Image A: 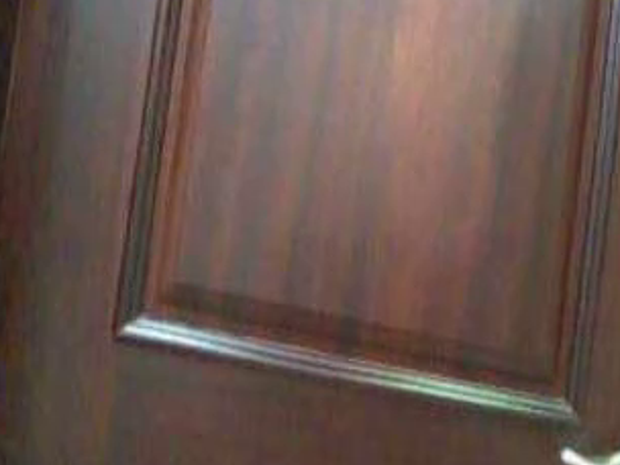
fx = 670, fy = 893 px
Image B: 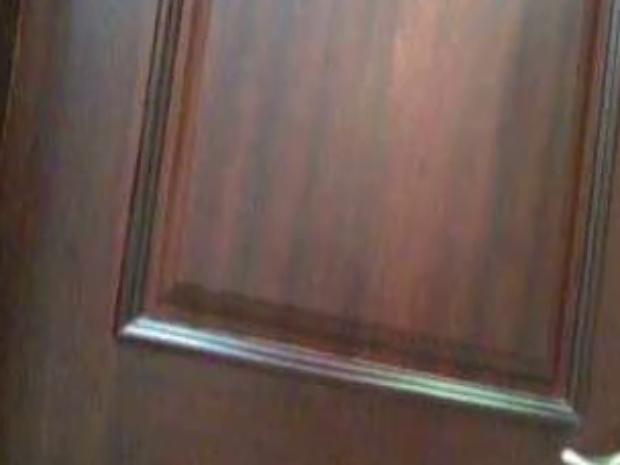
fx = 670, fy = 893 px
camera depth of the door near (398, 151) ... 0.626 metres
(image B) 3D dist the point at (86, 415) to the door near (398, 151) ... 0.330 metres
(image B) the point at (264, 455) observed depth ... 0.606 metres
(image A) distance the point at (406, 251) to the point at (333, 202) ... 0.076 metres
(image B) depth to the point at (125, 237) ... 0.623 metres
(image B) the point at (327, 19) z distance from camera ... 0.635 metres
